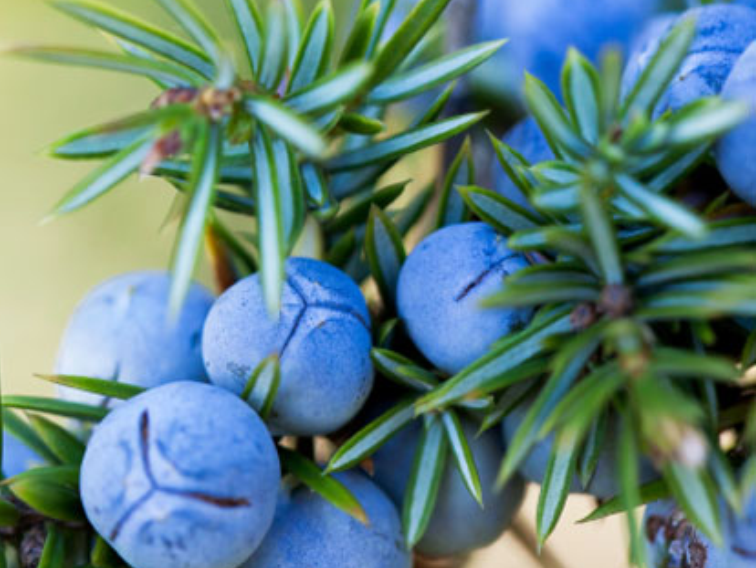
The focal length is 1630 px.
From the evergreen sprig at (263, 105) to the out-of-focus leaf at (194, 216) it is 0.5 centimetres.
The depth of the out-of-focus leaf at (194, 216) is 6.3 centimetres.
